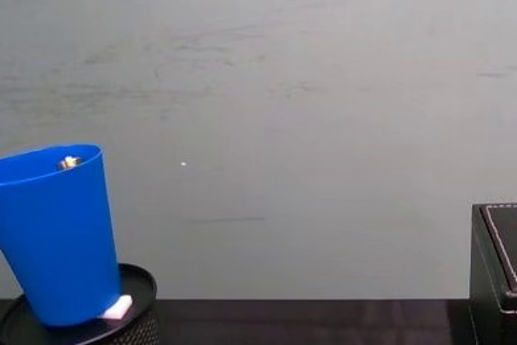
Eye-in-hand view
- From where this photo was taken, how far away is the blue cup at pixel 44,210?
a. 3.8 inches
b. 9.1 inches
c. 5.9 inches
- b
- Longest visible extent of the blue cup at pixel 44,210?
a. 3.7 inches
b. 0.9 inches
c. 2.3 inches
d. 1.4 inches
- a
